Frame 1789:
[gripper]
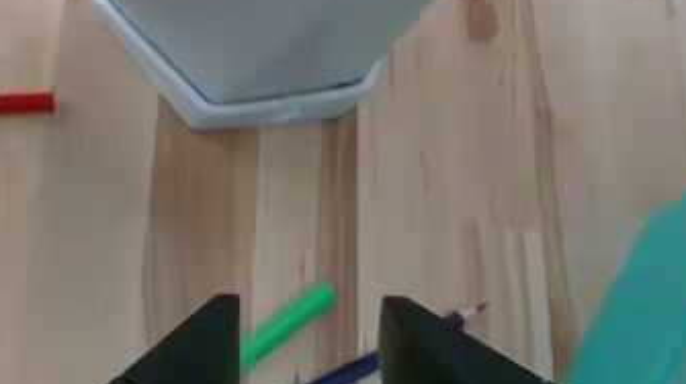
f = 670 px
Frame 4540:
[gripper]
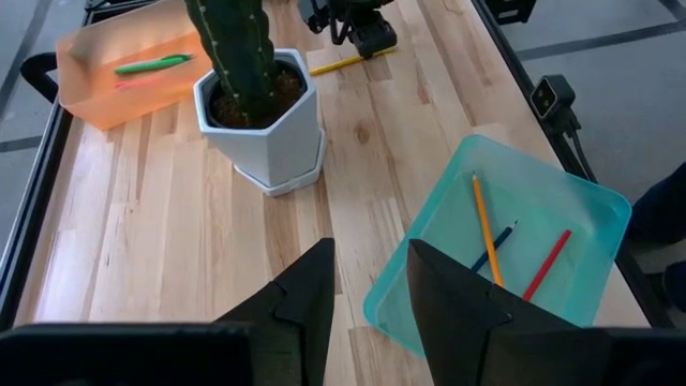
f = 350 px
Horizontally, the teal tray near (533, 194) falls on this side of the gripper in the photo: right
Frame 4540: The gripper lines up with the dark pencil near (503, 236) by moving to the right.
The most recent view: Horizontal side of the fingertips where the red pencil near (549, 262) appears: right
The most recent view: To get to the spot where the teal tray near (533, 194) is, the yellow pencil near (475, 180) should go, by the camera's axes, 6.6 centimeters right, 1.9 centimeters down and 2.4 centimeters back.
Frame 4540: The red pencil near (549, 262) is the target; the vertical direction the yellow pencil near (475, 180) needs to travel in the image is down.
